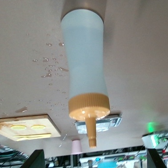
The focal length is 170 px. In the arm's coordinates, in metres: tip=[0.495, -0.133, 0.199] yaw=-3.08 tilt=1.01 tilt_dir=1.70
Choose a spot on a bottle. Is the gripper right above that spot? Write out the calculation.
Bottle: pixel (83, 64)
Where the gripper would land: (84, 0)
Offset right in the picture ≈ -0.009 m
Offset up in the picture ≈ -0.023 m
Picture right, in the arm's axes = (cos(yaw), sin(yaw)) = (cos(-3.08), sin(-3.08)) = (-0.998, -0.062)
Picture up, in the arm's axes = (-sin(yaw), cos(yaw)) = (0.062, -0.998)
Move = offset right · picture right + offset up · picture up = -0.009 · (-0.998, -0.062) + (-0.023) · (0.062, -0.998) = (0.008, 0.024) m
Goal = tip + move = (0.495, -0.133) + (0.008, 0.024) = (0.503, -0.109) m
Length of the move = √(0.008² + 0.024²) = 0.025 m
Lined up (within 0.02 m)? 0.025 ≥ 0.02, so no
